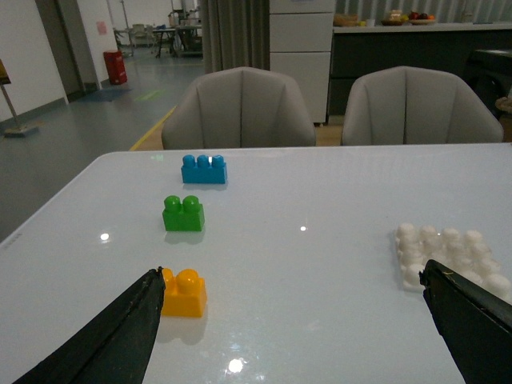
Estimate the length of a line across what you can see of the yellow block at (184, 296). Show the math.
Physical size ≈ 6.1 cm
Opposite edges: (184, 317), (185, 269)
Size in pixels = sqrt((185 - 184)^2 + (317 - 269)^2) = 48 px
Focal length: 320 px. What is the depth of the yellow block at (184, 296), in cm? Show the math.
Distance = focal length * physical size / size in pixels = 320 * 6.1 / 48 = 40.7 cm
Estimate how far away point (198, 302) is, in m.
0.381
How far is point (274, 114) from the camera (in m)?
1.025
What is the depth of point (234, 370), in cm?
33.5
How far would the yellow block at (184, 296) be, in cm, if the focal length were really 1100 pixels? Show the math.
Distance = focal length * physical size / size in pixels = 1100 * 6.1 / 48 = 139.8 cm
